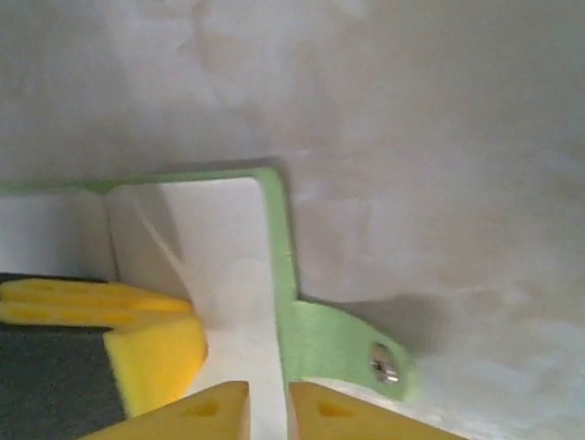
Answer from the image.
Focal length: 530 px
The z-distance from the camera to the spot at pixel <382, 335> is 14.9 cm.
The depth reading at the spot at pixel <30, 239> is 22.6 cm.
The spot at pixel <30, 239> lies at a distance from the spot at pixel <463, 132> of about 18.6 cm.
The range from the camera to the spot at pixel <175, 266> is 18.4 cm.
